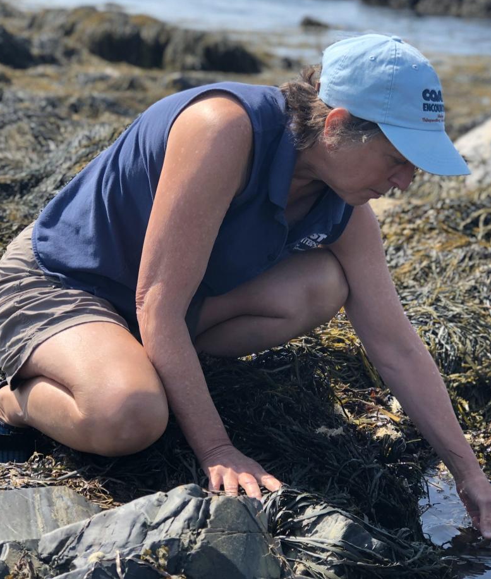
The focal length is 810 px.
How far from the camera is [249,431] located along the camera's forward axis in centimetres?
266

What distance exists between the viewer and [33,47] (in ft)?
38.6

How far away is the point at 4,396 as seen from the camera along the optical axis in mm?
2500

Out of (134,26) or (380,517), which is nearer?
(380,517)

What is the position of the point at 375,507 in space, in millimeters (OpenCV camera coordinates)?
(405, 678, 2525)

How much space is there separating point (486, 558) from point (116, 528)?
4.04 feet

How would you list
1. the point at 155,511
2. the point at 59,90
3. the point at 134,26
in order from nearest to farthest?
the point at 155,511
the point at 59,90
the point at 134,26

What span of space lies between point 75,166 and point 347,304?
2528 millimetres

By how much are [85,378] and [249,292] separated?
734mm

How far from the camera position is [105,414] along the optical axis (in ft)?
7.04

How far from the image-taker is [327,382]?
3.00m

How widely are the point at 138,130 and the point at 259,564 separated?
1292 millimetres

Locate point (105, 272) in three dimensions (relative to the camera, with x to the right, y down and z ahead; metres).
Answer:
(-0.42, -0.05, 2.45)

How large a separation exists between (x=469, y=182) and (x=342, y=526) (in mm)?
3978

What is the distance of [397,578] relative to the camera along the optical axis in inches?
84.7

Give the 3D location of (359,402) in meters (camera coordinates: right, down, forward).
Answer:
(0.42, 0.42, 3.01)

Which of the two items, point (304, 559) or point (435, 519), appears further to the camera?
point (435, 519)

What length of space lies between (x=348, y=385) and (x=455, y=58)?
17.0 metres

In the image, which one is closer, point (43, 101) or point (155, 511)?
point (155, 511)

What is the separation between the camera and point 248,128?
217 centimetres

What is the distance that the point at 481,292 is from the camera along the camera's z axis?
3995 mm

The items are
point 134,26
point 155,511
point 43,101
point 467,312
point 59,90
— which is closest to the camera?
point 155,511

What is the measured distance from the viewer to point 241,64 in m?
13.2
